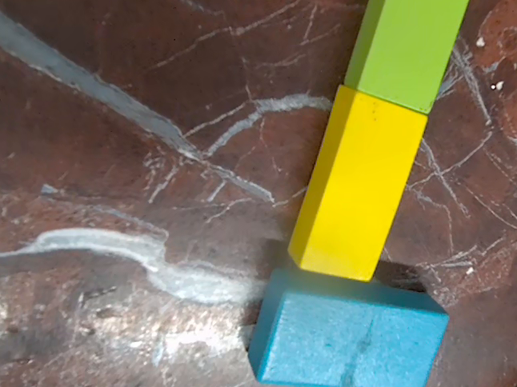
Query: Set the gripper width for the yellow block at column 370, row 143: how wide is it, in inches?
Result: 1.1 in
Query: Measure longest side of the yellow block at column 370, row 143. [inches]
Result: 2.0 in
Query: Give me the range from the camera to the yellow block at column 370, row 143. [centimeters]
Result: 15.2 cm
